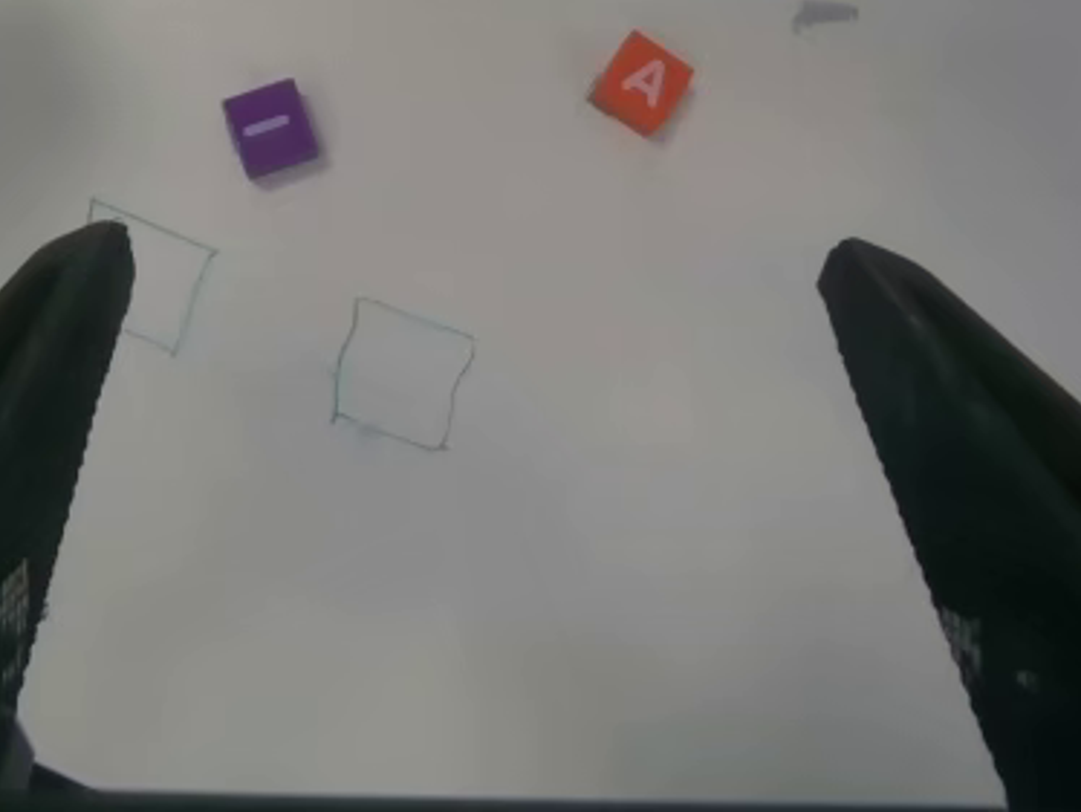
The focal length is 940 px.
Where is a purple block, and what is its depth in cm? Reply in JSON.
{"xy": [267, 114], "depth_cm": 36.0}
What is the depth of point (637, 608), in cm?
37.1
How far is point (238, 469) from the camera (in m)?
0.365
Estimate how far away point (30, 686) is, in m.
0.352
